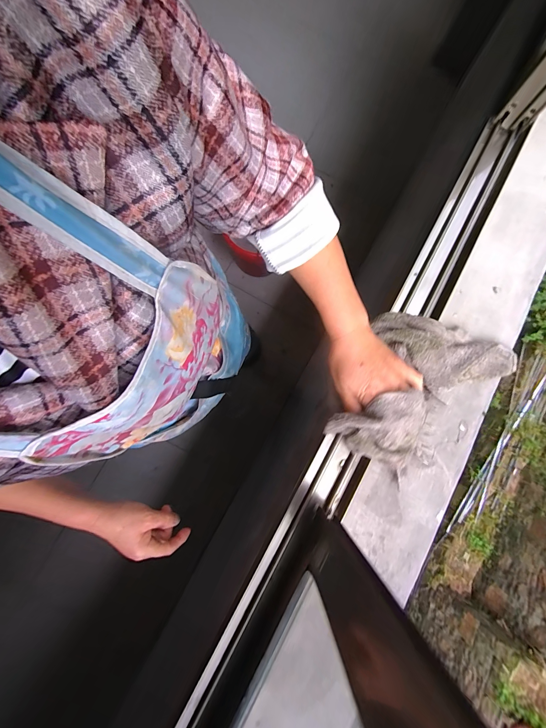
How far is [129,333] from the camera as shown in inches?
8.70

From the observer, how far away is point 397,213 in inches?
90.97

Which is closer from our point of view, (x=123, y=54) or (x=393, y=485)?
(x=123, y=54)

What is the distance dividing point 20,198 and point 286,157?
0.246 metres

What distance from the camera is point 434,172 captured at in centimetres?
200.0

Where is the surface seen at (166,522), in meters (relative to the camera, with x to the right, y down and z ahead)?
(-0.167, 0.248, 0.467)

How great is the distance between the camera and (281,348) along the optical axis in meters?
1.380

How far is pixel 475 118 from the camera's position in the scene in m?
1.813

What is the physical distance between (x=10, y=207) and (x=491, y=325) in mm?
584

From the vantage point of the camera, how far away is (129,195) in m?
0.167

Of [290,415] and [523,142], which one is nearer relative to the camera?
[523,142]

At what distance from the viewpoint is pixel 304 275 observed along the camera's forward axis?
370mm

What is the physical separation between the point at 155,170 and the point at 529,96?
0.628m

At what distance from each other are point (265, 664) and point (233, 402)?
1145 millimetres

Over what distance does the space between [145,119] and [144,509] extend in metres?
0.479

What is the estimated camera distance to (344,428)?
377mm

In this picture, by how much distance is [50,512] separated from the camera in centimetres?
40.6

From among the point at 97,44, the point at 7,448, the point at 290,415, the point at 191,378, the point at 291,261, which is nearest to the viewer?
the point at 97,44

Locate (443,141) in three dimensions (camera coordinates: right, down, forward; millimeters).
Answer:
(1093, -1424, 1906)

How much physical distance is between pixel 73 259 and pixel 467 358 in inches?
19.50

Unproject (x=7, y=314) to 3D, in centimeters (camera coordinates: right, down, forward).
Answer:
(-12.8, -2.4, 14.4)

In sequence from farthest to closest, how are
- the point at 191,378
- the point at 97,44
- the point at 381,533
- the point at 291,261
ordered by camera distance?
the point at 381,533 → the point at 291,261 → the point at 191,378 → the point at 97,44

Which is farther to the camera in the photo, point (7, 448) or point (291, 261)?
point (291, 261)
